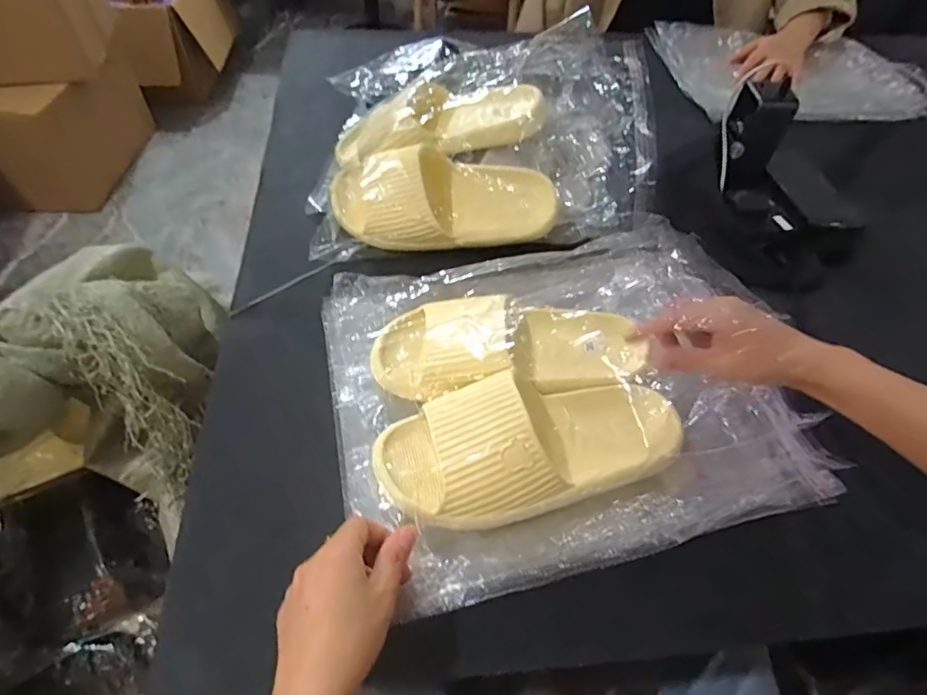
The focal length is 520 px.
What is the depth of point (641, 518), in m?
0.419
